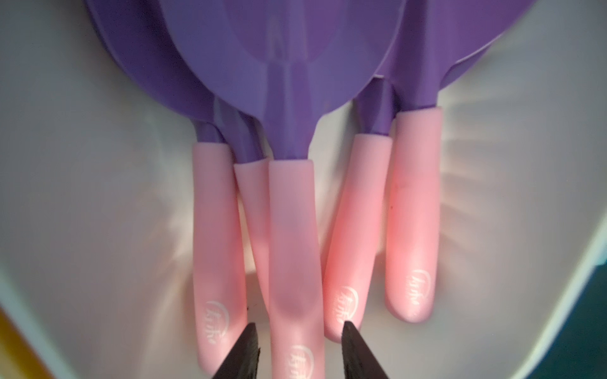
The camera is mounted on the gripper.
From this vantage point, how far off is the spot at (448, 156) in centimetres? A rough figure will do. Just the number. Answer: 11
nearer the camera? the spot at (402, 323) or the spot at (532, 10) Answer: spot at (532, 10)
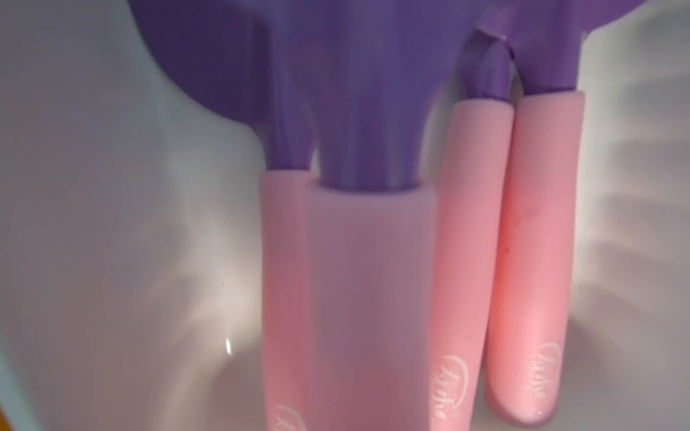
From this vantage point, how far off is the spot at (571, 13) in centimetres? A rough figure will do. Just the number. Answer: 9
